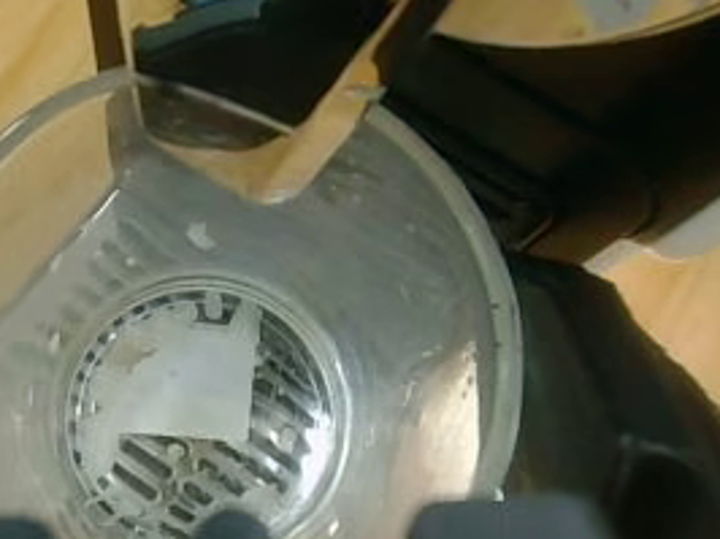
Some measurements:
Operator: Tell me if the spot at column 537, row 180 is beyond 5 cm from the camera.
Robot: yes
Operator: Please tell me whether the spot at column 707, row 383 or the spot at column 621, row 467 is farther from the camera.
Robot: The spot at column 707, row 383, by depth.
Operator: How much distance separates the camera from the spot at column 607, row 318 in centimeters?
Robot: Roughly 10.1 cm.
